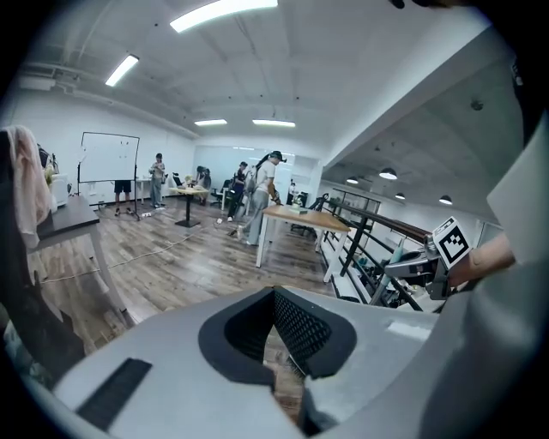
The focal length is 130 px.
**Question:** How far away does the point at (x=184, y=129) sit from the point where this was shot?
[A] 5.17 m
[B] 2.59 m
[C] 3.66 m
[D] 1.83 m
**Answer:** C

**Question:** How far away does the point at (x=299, y=120) sit from the point where this was shot?
[A] 7.20 m
[B] 3.65 m
**Answer:** B

**Question:** How far away does the point at (x=347, y=141) sit from the point where this was shot?
[A] 2.14 m
[B] 4.45 m
**Answer:** A

**Question:** How far away does the point at (x=281, y=252) sit from the point where this was shot?
[A] 4.29 m
[B] 8.58 m
[C] 17.15 m
[D] 2.15 m
**Answer:** D

**Question:** How far away does the point at (x=383, y=187) sit from the point where this was shot?
[A] 11.06 m
[B] 2.53 m
[C] 5.29 m
[D] 1.21 m
**Answer:** C

